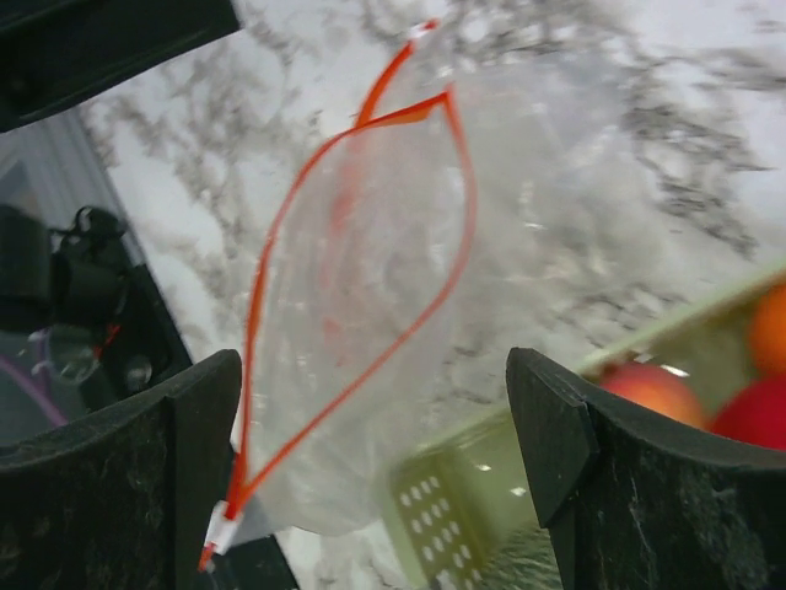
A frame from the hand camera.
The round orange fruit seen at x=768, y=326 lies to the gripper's right.
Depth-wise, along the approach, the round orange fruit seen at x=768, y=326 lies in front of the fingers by 0.05 meters.
